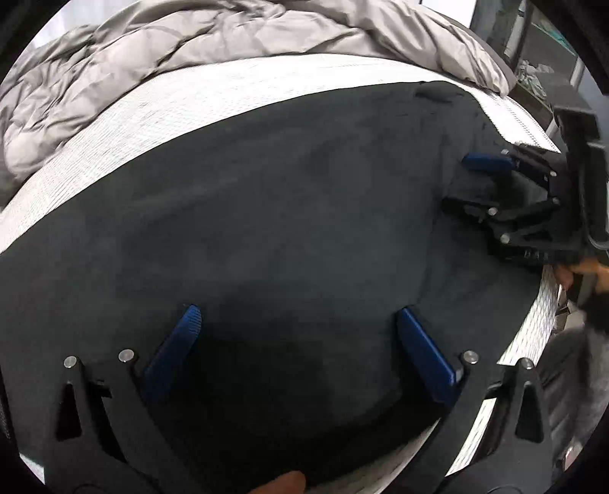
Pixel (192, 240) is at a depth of 0.145 m.
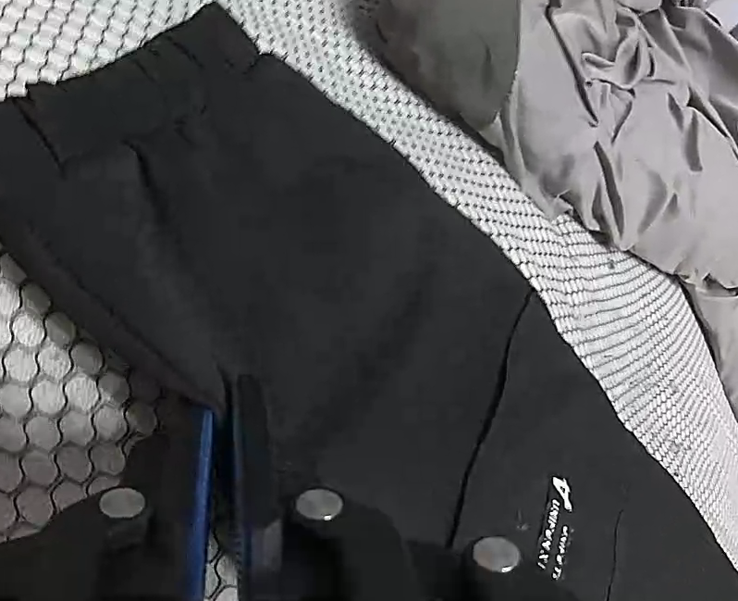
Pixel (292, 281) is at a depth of 0.178 m.
